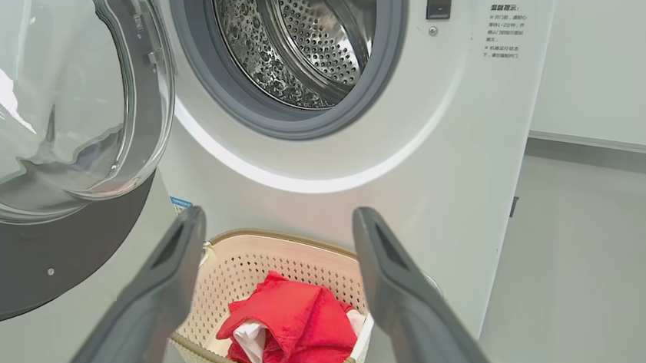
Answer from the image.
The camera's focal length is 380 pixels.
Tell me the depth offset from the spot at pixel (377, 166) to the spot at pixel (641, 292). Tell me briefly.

Close to 15 cm.

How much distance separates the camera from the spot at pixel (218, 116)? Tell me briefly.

It's 54 cm away.

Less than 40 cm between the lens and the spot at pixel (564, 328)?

no

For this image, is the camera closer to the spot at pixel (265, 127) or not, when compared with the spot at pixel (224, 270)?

yes

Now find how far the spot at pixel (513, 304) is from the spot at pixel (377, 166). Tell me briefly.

Just about 35 cm.

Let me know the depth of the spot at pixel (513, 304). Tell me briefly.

63 cm from the camera.

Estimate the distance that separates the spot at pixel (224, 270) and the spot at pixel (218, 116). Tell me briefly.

I get 25 cm.

